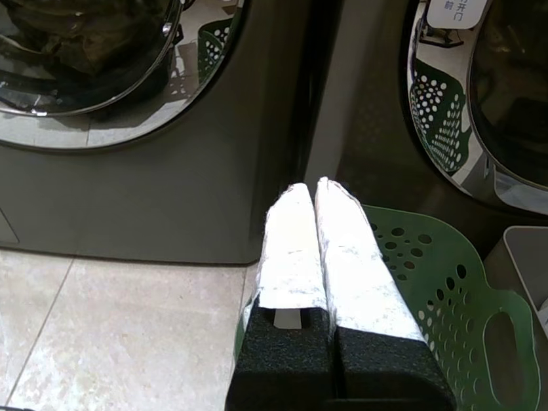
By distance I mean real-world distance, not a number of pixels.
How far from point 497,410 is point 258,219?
454mm

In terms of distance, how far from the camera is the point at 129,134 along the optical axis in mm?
587

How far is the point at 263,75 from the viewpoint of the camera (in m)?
0.529

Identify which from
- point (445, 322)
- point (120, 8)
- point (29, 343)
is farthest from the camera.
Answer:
point (29, 343)

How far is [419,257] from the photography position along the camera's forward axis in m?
0.615

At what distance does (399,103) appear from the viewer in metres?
0.519

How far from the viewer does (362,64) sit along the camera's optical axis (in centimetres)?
49.5

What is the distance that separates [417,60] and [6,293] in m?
0.777

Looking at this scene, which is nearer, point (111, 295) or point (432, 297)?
point (432, 297)

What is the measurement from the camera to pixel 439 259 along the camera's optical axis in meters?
0.596

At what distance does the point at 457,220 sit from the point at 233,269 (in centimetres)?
43.1

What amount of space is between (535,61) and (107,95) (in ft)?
1.660

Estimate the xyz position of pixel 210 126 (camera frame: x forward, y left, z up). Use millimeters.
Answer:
(587, 88, 109)

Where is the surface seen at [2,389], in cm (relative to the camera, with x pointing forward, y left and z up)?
(65.3, 42.4, -28.8)

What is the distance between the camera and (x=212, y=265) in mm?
852

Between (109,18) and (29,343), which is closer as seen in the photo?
(109,18)

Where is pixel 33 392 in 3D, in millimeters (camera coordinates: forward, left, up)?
(655, 377, -293)

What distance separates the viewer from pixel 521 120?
0.514m

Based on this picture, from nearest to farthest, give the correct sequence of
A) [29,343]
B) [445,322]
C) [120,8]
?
[120,8]
[445,322]
[29,343]

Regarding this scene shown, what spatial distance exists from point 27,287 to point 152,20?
0.564 m

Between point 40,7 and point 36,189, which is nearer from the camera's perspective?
point 40,7

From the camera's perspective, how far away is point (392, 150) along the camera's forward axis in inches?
22.93

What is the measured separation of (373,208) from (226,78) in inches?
10.14
